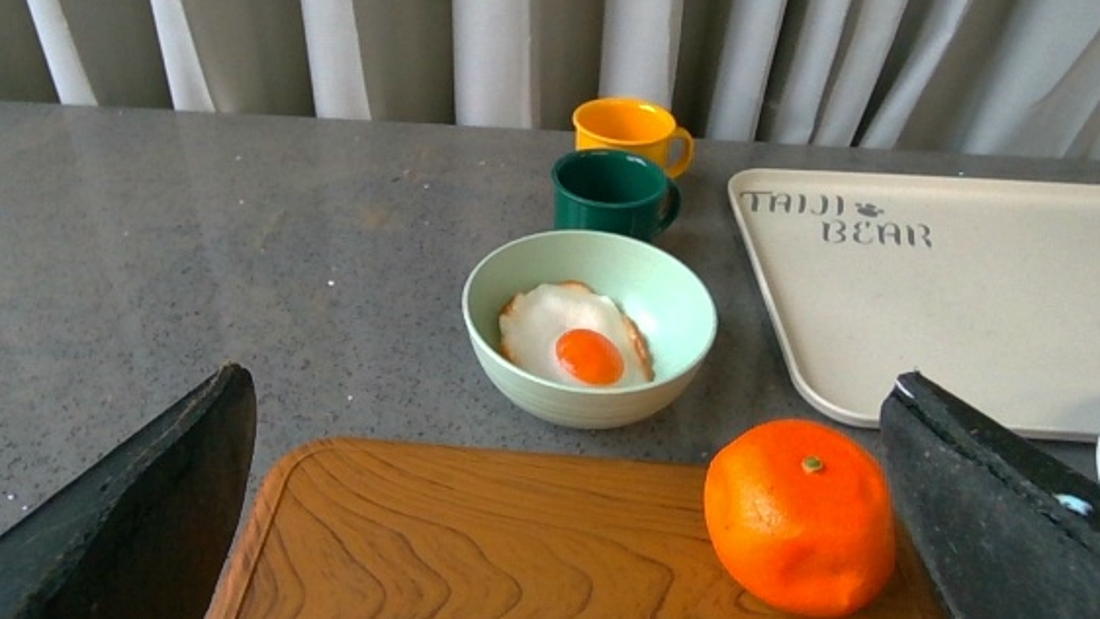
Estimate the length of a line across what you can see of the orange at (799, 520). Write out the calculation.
Physical size ≈ 7.3 cm
Endpoints: (799, 420), (799, 614)
Size in the image = 614 - 420 = 194 px
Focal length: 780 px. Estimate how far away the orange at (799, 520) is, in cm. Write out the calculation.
Depth = focal length * physical size / size in the image = 780 * 7.3 / 194 = 29.4 cm
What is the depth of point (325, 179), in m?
0.62
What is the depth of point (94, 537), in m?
0.07
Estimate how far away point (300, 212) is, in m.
0.58
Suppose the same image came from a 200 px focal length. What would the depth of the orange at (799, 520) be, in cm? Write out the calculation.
Depth = focal length * physical size / size in the image = 200 * 7.3 / 194 = 7.5 cm
